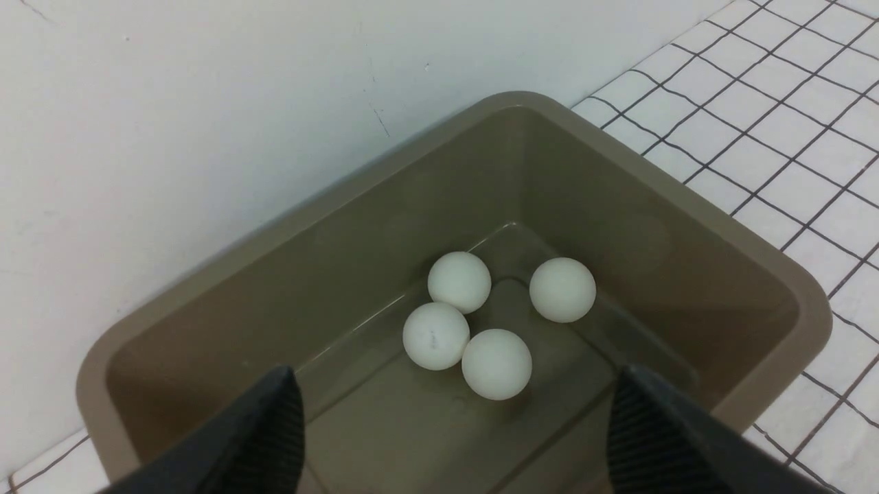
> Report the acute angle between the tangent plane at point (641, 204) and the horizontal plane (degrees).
80
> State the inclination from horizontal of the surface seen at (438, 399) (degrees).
3
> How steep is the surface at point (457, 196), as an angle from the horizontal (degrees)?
83
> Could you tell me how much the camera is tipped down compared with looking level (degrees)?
51
